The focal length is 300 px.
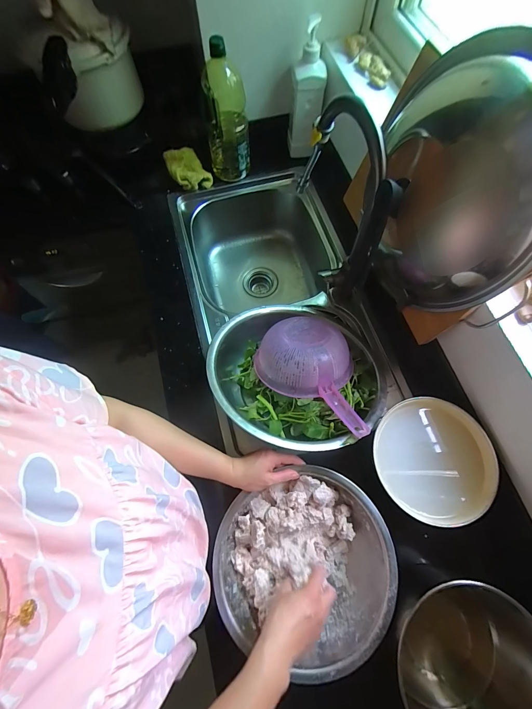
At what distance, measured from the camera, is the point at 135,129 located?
91.1 centimetres

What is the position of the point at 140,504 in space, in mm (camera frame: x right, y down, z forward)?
(-134, 160, 318)

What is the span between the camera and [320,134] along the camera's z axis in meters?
0.531

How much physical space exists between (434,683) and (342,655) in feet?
0.615

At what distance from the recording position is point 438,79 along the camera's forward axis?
442mm

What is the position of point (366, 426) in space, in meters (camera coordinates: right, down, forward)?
(0.174, 0.126, 0.518)

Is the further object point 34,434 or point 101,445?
point 101,445

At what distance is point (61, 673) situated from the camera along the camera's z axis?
210mm

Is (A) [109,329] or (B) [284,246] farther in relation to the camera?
(A) [109,329]

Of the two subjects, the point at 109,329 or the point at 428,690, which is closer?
the point at 428,690

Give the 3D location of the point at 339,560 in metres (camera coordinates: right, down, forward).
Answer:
(0.131, 0.369, 0.534)

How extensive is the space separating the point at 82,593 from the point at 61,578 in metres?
0.025

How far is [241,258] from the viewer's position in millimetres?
1028

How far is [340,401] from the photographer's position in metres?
0.571

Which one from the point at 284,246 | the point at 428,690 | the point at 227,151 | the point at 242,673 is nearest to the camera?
the point at 242,673

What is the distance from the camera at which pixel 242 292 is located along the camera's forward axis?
99.6 centimetres

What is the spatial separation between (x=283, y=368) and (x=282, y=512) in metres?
0.248

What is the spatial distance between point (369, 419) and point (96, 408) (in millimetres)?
439

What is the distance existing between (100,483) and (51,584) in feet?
0.264

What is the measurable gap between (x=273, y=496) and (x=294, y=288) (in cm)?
64.8

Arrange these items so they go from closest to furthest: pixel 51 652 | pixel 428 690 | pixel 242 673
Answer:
pixel 51 652, pixel 242 673, pixel 428 690

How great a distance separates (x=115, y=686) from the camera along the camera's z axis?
0.785 feet

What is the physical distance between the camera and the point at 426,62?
18.71 inches
